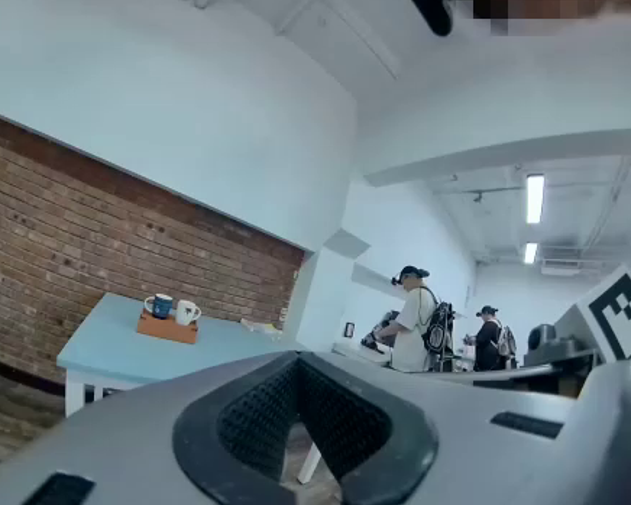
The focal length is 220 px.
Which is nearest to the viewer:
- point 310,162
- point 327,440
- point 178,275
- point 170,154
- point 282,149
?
point 327,440

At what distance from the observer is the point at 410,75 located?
1643 mm

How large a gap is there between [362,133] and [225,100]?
4.063 feet

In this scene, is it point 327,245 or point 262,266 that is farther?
point 327,245

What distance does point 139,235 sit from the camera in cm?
99.2

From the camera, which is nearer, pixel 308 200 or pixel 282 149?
pixel 282 149

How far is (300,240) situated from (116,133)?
4.294 ft

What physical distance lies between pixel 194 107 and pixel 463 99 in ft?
5.79

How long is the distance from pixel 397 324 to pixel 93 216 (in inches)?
83.42

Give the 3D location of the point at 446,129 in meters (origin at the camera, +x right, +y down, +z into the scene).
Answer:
(0.883, -0.803, 1.239)

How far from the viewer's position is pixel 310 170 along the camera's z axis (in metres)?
1.60

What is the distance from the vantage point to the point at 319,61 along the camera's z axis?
163.1cm

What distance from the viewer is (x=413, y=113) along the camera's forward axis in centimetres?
149.2

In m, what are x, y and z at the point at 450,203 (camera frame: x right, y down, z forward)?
(2.194, -0.778, 3.243)

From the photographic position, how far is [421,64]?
5.184 ft

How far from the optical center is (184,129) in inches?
39.24

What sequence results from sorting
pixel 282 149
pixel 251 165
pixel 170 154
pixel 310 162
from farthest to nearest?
pixel 310 162, pixel 282 149, pixel 251 165, pixel 170 154

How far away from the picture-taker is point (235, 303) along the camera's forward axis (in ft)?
4.58

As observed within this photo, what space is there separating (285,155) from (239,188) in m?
0.44

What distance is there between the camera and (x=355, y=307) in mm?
2237

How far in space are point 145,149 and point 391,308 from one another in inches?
115.36

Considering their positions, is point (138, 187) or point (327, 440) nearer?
point (327, 440)

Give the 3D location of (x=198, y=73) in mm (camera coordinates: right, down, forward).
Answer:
(-695, -1123, 1002)
